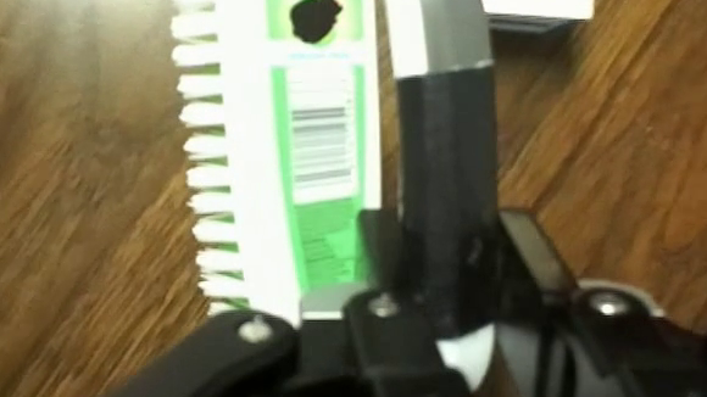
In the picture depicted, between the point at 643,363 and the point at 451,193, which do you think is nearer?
the point at 643,363

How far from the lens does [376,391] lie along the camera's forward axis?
102mm

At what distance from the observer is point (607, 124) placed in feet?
0.82

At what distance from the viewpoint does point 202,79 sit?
0.586ft

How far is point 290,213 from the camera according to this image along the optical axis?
175 mm

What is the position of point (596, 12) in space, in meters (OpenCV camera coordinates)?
(0.066, -0.051, 0.248)

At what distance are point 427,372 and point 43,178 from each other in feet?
0.49

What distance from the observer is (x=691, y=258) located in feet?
0.84

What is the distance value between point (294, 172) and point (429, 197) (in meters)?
0.03

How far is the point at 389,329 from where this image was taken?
12.3 centimetres

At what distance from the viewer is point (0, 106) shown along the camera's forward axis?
8.80 inches

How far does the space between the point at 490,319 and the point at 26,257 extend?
12.6 centimetres

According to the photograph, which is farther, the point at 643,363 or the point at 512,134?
the point at 512,134

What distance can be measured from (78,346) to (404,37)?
0.418 ft

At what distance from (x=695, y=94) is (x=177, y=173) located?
0.14 metres

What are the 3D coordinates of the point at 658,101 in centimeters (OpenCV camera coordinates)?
(8.4, -2.7, 25.2)

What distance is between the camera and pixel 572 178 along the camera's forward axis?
0.817 feet

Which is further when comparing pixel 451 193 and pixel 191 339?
pixel 451 193

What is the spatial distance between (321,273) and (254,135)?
1.21 inches

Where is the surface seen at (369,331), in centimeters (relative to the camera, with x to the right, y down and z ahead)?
(0.2, 1.8, 12.2)

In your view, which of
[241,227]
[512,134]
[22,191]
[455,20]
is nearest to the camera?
[455,20]

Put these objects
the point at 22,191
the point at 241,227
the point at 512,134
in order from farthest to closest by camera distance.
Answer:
the point at 512,134 → the point at 22,191 → the point at 241,227

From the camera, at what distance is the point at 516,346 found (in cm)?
15.4
